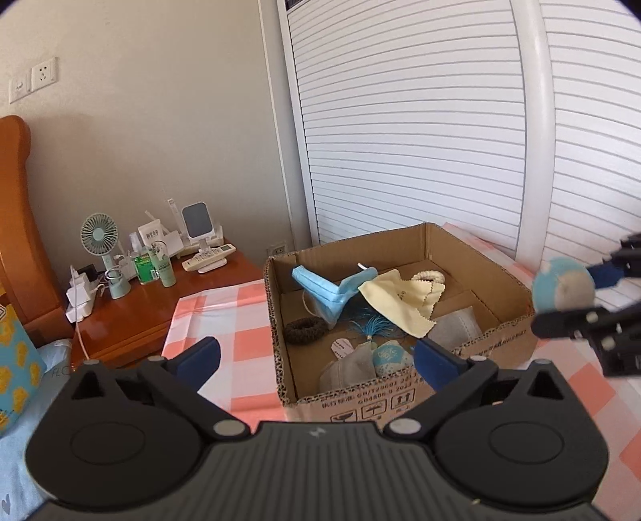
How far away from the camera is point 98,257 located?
691 mm

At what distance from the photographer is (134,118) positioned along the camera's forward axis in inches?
26.08

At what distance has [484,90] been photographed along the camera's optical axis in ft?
1.290

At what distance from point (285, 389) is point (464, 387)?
15.0 cm

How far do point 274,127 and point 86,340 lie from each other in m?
0.845

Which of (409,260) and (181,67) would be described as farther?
(181,67)

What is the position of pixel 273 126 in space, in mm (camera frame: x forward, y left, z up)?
(918, 145, 481)

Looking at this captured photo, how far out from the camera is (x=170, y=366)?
9.6cm

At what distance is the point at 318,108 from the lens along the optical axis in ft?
2.630

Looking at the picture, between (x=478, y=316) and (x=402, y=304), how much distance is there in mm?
97

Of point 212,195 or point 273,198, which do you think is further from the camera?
point 273,198

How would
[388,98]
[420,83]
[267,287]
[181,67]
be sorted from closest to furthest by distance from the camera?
1. [267,287]
2. [420,83]
3. [388,98]
4. [181,67]

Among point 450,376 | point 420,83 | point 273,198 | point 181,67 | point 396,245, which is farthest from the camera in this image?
point 273,198

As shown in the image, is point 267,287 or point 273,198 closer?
point 267,287

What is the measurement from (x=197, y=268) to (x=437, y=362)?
0.651 m

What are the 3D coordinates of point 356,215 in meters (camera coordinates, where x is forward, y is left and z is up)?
(0.863, -0.117, 0.159)

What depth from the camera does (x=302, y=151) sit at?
3.143ft

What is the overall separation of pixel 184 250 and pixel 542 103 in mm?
846

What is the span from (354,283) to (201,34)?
0.907 meters

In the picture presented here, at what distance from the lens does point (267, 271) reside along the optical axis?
36.2 centimetres

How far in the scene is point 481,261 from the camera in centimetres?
32.1

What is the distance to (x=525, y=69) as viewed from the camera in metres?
0.285

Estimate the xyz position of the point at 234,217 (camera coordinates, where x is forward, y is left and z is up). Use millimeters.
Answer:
(963, 273, 172)
